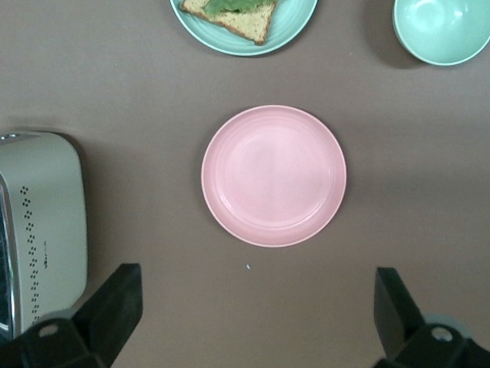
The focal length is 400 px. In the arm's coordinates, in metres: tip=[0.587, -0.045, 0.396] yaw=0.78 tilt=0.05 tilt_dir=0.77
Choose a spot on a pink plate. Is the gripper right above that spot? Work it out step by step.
Pink plate: pixel (273, 165)
Spot straight below the gripper: (264, 158)
Error right in the picture ≈ 0.012 m
Error up in the picture ≈ -0.011 m
Picture right, in the arm's axes = (cos(yaw), sin(yaw)) = (cos(0.78), sin(0.78)) = (0.711, 0.703)
Picture up, in the arm's axes = (-sin(yaw), cos(yaw)) = (-0.703, 0.711)
Move = error right × picture right + error up × picture up = 0.012 × (0.711, 0.703) + (-0.011) × (-0.703, 0.711) = (0.016, 0.001) m
Goal = tip + move = (0.587, -0.045) + (0.016, 0.001) = (0.603, -0.044) m
Distance to move = √(0.016² + 0.001²) = 0.016 m
Lined up (within 0.02 m)? 0.016 < 0.02, so yes
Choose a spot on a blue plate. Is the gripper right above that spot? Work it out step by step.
Blue plate: pixel (295, 7)
Spot straight below the gripper: (264, 158)
Error right in the picture ≈ 0.046 m
Error up in the picture ≈ 0.205 m
Picture right, in the arm's axes = (cos(yaw), sin(yaw)) = (cos(0.78), sin(0.78)) = (0.711, 0.703)
Picture up, in the arm's axes = (-sin(yaw), cos(yaw)) = (-0.703, 0.711)
Move = error right × picture right + error up × picture up = 0.046 × (0.711, 0.703) + 0.205 × (-0.703, 0.711) = (-0.111, 0.178) m
Goal = tip + move = (0.587, -0.045) + (-0.111, 0.178) = (0.476, 0.133) m
Distance to move = √((-0.111)² + 0.178²) = 0.210 m
Lined up (within 0.02 m)? 0.210 ≥ 0.02, so no
